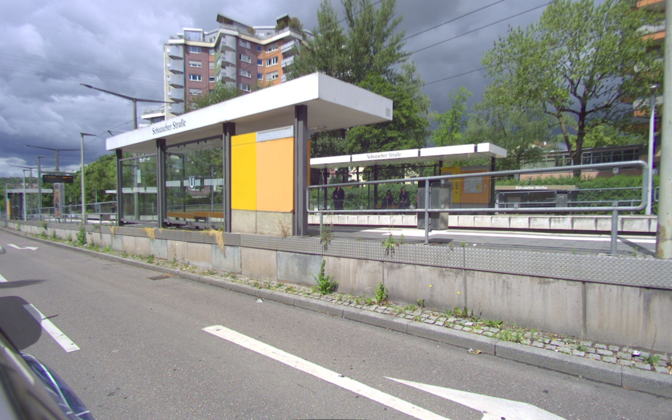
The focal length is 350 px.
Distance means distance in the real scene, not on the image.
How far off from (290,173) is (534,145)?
34.0 m

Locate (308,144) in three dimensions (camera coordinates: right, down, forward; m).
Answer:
(-0.41, -1.14, 6.31)

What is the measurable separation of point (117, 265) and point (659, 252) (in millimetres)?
11525

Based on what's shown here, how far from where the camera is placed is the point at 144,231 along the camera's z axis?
10.8 m

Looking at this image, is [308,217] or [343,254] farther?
[308,217]

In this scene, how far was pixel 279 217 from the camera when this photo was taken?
6.62 m

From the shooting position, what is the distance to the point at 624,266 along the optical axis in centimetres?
326

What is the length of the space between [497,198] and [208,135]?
37.8 ft

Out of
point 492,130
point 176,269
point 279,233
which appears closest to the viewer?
point 279,233

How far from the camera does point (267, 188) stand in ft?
22.3

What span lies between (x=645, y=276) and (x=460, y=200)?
40.8 ft

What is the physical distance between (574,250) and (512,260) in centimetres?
60

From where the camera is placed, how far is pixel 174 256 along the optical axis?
946 centimetres

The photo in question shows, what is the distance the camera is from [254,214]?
23.3 ft

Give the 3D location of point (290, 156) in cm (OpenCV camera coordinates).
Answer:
(-74, -93, 639)

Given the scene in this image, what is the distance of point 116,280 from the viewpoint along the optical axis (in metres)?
7.67

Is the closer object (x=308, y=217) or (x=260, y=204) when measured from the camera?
(x=308, y=217)

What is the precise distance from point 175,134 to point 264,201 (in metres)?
4.09

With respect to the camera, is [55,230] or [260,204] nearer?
[260,204]

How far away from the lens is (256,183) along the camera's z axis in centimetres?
706

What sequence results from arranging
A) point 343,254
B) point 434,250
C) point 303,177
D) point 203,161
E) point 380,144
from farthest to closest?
point 203,161 → point 380,144 → point 303,177 → point 343,254 → point 434,250

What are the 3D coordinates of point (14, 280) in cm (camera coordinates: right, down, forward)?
(-727, 160, 801)

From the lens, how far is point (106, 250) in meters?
12.6
